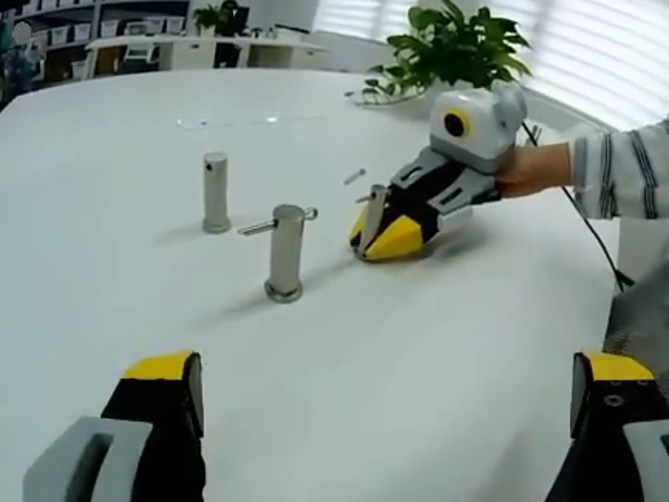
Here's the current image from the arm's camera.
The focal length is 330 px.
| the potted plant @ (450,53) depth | 693mm. |
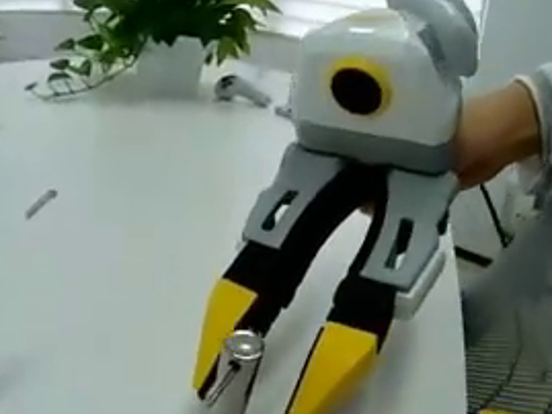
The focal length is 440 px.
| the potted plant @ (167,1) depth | 740mm. |
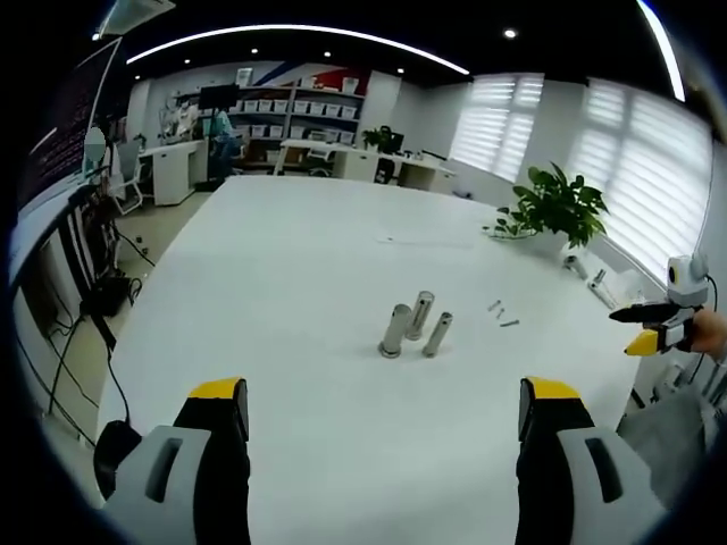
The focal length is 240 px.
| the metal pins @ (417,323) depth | 291mm. |
